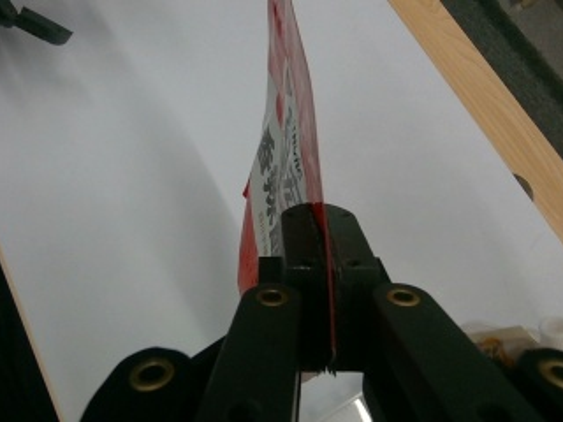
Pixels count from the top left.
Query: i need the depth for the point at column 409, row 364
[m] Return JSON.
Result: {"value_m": 0.058}
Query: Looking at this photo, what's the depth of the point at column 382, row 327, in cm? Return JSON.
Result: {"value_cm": 6.9}
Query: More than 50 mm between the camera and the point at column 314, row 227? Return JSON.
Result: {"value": true}
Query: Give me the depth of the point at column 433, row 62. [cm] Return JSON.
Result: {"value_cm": 47.6}
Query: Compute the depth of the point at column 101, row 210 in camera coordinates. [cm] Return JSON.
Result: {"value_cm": 36.0}
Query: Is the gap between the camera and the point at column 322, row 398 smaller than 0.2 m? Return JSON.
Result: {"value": false}
